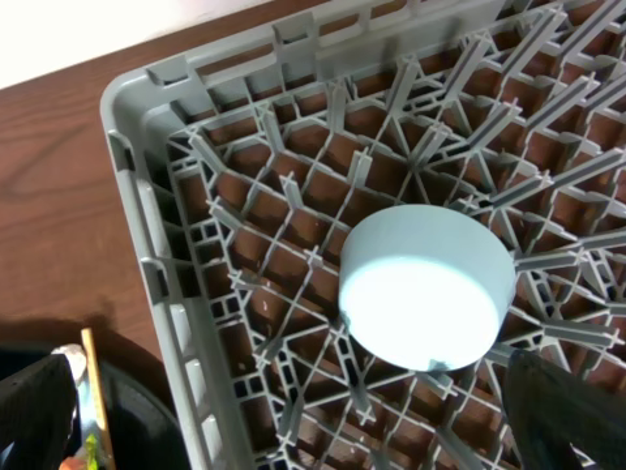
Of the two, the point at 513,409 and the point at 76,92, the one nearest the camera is the point at 513,409.
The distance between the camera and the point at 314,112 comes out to 38 cm.
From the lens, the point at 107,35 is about 38 cm away.
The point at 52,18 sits 34 cm from the camera.
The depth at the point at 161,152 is 36 cm.
